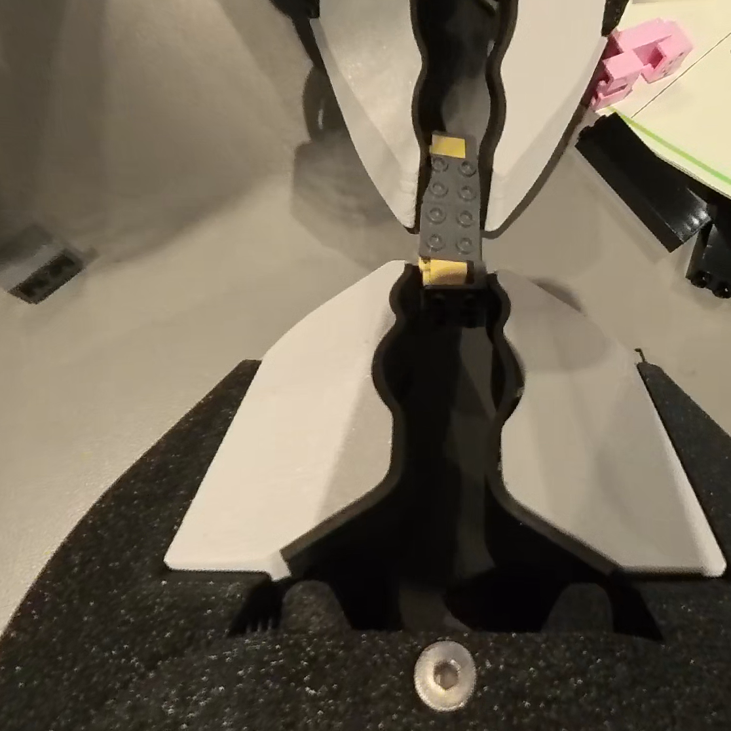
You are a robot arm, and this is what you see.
Estimate how far from the lens the surface at column 219, row 367 is. Measure in cm. Leave out the unit. Answer: 14.8
At what distance from the camera does the surface at column 1, row 580 appear? Measure in cm. Leave out the unit. Answer: 13.8
How far does the camera sit from the surface at column 0, row 29? Measure in cm. Leave out the unit. Answer: 16.7
What depth does the camera see the surface at column 581, row 219 at? Measure in cm. Leave out the unit. Answer: 15.8
Could you figure out which of the surface at column 102, row 568 and the surface at column 392, row 138 is farther away? Answer: surface at column 392, row 138
